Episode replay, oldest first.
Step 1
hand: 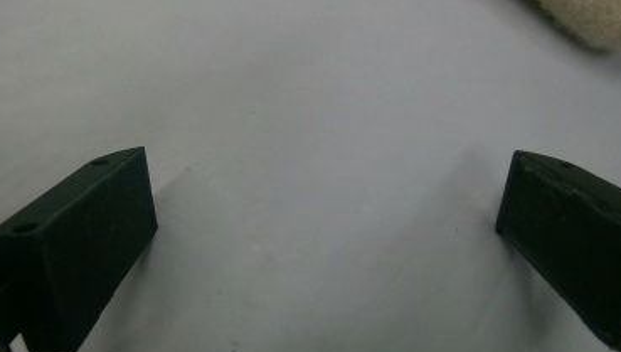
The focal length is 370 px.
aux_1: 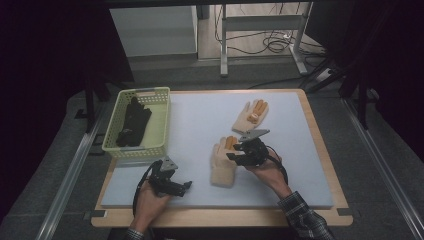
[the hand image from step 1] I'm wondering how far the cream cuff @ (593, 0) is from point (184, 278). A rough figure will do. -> 6 inches
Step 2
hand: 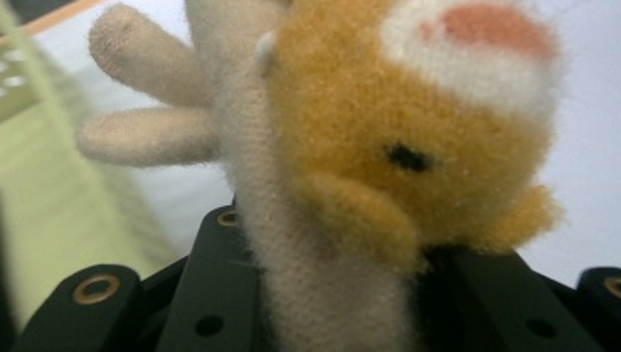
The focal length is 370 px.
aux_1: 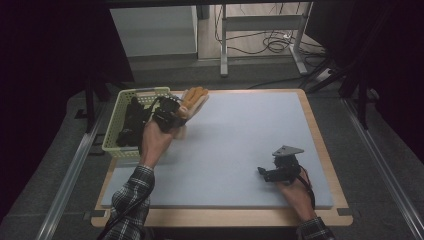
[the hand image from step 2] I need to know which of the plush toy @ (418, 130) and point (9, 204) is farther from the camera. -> point (9, 204)
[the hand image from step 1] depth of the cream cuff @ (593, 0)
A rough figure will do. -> 5 inches
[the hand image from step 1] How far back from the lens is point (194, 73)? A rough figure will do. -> 5 inches
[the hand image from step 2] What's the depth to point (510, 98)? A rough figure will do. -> 2 inches
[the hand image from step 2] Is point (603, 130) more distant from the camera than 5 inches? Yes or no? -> yes
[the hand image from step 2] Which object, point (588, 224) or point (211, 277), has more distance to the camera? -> point (588, 224)
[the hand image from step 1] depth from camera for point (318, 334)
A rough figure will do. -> 3 inches
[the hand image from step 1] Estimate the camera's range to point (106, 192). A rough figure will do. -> 3 inches
